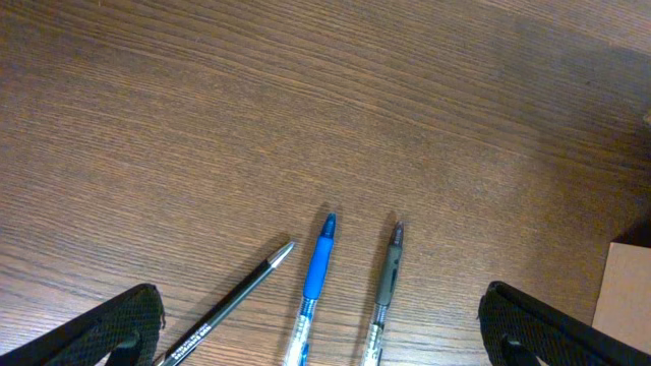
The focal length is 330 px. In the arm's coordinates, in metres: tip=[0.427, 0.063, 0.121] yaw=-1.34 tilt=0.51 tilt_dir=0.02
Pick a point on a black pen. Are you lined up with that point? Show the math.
Black pen: at (179, 351)
Where the gripper would land: (302, 240)
Offset right in the picture ≈ -0.078 m
Offset up in the picture ≈ -0.068 m
Picture right, in the arm's axes = (cos(yaw), sin(yaw)) = (cos(-1.34), sin(-1.34)) = (0.229, -0.973)
Picture up, in the arm's axes = (-sin(yaw), cos(yaw)) = (0.973, 0.229)
Move = offset right × picture right + offset up × picture up = -0.078 × (0.229, -0.973) + (-0.068) × (0.973, 0.229) = (-0.084, 0.060) m
New position = tip + move = (0.427, 0.063) + (-0.084, 0.060) = (0.343, 0.123) m
Length of the move = √((-0.084)² + 0.060²) = 0.103 m
Lined up (within 0.02 m)? 0.103 ≥ 0.02, so no
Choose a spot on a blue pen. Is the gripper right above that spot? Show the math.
Blue pen: at (297, 347)
Where the gripper would land: (302, 240)
Offset right in the picture ≈ -0.003 m
Offset up in the picture ≈ -0.070 m
Picture right, in the arm's axes = (cos(yaw), sin(yaw)) = (cos(-1.34), sin(-1.34)) = (0.229, -0.973)
Picture up, in the arm's axes = (-sin(yaw), cos(yaw)) = (0.973, 0.229)
Move = offset right × picture right + offset up × picture up = -0.003 × (0.229, -0.973) + (-0.070) × (0.973, 0.229) = (-0.069, -0.013) m
New position = tip + move = (0.427, 0.063) + (-0.069, -0.013) = (0.358, 0.050) m
Length of the move = √((-0.069)² + (-0.013)²) = 0.070 m
Lined up (within 0.02 m)? 0.070 ≥ 0.02, so no
